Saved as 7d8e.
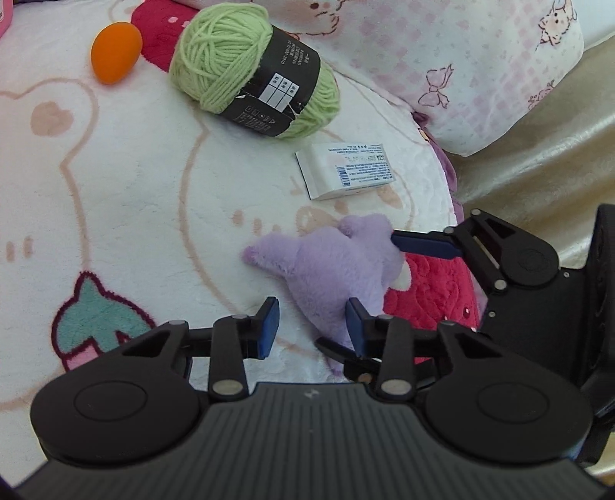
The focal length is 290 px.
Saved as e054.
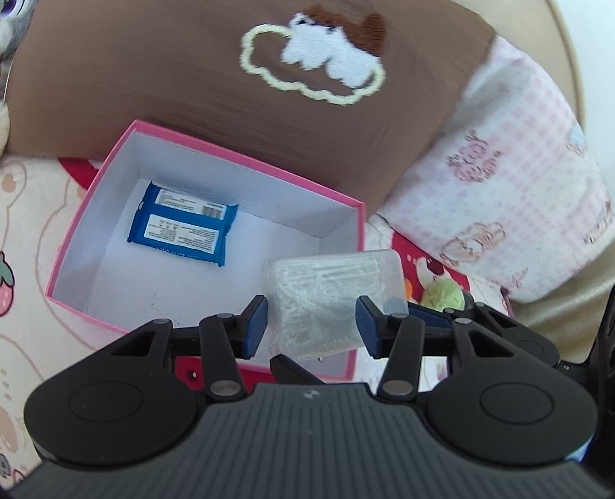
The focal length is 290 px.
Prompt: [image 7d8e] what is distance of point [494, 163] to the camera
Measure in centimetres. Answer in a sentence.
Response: It's about 54.5 centimeters away.

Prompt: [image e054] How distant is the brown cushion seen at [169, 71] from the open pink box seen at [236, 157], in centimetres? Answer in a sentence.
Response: I get 12.6 centimeters.

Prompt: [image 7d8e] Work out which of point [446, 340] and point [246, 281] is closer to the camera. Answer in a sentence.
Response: Point [446, 340] is closer to the camera.

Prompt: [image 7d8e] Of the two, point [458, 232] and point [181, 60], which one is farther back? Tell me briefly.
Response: Point [458, 232], by depth.

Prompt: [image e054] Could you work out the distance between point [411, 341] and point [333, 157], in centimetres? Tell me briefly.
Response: Around 29.0 centimeters.

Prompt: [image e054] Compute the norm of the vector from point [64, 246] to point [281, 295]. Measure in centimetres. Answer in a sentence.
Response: I'd say 19.8 centimeters.

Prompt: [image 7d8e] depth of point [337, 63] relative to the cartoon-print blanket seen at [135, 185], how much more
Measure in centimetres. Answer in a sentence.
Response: Point [337, 63] is 14.2 centimeters farther back.

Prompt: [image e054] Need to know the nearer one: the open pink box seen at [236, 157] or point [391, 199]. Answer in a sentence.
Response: The open pink box seen at [236, 157] is closest.

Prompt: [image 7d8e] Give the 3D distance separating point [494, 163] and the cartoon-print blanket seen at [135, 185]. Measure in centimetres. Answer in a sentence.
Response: My estimate is 67.4 centimeters.

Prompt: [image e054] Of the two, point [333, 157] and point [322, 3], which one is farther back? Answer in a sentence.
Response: That would be point [333, 157].

